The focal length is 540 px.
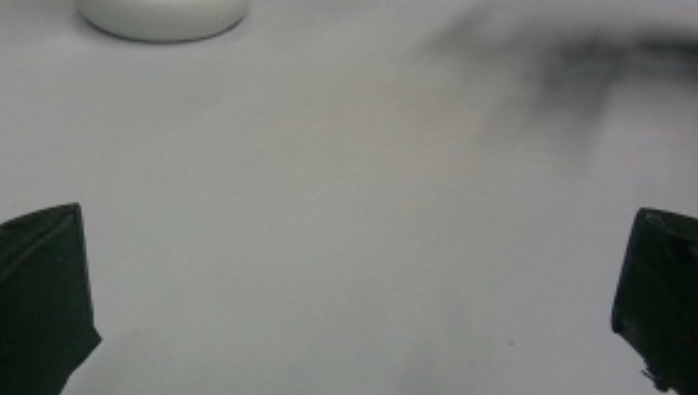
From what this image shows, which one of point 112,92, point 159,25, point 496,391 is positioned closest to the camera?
point 496,391

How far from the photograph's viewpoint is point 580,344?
198 mm

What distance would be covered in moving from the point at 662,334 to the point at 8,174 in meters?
0.243

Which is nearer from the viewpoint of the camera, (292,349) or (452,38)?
(292,349)

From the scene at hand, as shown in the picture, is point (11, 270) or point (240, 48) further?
point (240, 48)

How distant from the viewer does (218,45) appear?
0.341 m

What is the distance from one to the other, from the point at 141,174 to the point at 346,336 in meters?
0.121

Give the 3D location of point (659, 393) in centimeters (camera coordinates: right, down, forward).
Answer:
(10.3, 6.6, 18.6)

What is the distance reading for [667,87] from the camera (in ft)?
1.222

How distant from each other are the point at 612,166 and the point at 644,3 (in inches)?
11.62

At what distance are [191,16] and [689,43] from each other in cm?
37.9

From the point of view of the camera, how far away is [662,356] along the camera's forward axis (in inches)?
3.26

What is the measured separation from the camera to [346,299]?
0.197 meters

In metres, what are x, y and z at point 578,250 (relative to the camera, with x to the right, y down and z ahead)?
(0.097, 0.023, 0.236)

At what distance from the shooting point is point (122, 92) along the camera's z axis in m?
0.285

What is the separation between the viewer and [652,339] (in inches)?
3.31

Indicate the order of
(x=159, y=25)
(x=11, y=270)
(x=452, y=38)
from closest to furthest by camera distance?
(x=11, y=270), (x=159, y=25), (x=452, y=38)

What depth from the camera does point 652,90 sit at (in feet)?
1.199

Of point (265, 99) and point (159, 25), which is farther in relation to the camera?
point (159, 25)

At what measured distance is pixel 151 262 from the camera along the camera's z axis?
197mm

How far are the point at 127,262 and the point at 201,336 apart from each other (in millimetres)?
45

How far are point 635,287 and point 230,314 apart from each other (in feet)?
0.436

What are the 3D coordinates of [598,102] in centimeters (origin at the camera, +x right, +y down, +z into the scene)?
(15.2, -5.8, 34.4)
